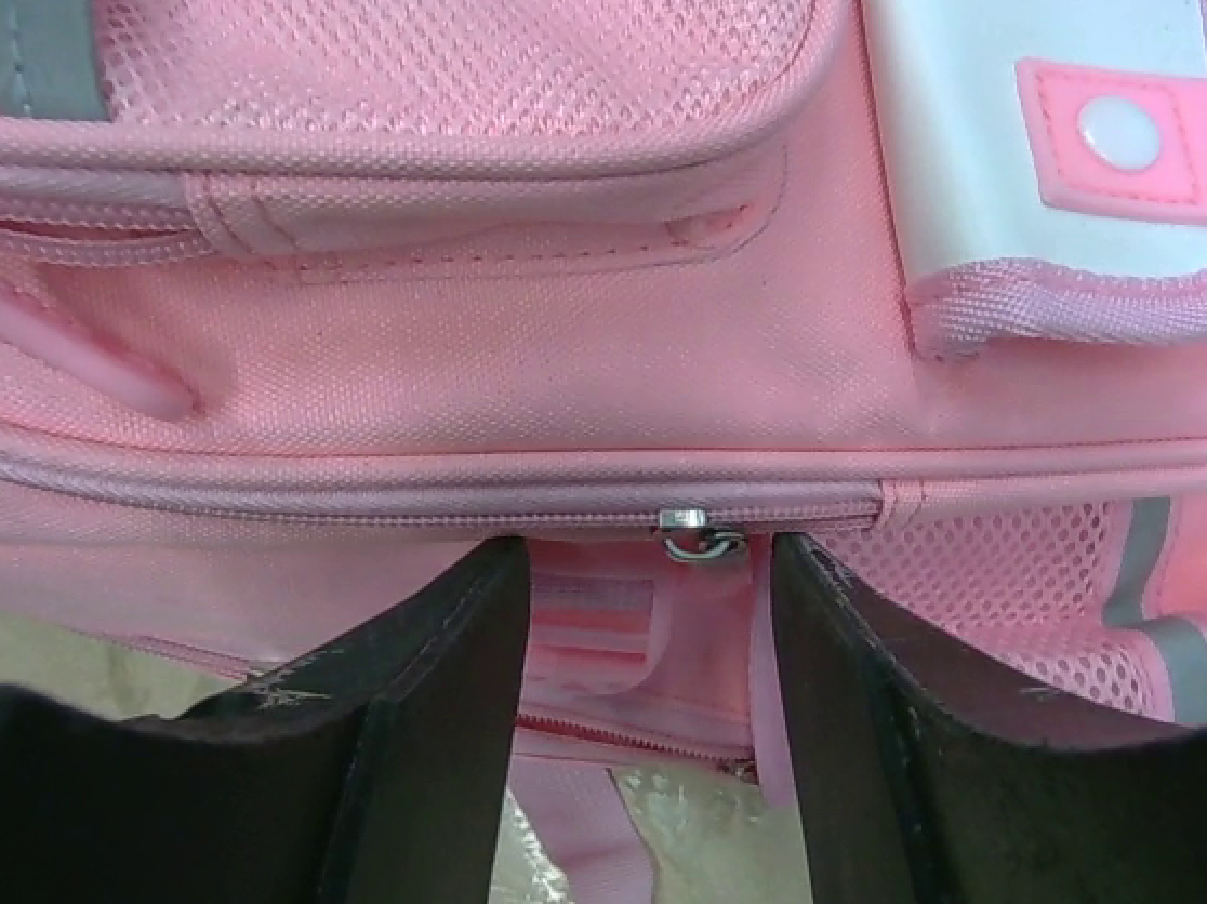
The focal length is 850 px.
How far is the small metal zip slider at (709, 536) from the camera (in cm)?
13.7
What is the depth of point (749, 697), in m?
0.158
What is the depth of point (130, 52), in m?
0.092
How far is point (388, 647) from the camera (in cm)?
9.0
